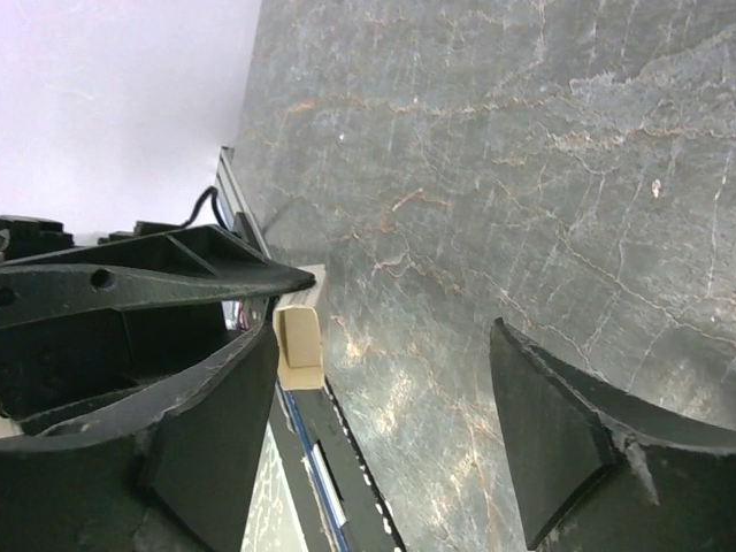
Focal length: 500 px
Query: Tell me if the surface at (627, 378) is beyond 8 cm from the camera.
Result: Yep
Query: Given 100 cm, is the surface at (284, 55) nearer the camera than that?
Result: Yep
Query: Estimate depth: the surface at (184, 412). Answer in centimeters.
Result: 8.4 cm
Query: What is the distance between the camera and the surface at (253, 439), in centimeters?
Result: 12.3 cm
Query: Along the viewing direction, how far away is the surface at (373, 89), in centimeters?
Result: 34.5 cm
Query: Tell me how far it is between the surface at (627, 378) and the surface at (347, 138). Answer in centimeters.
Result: 27.4 cm
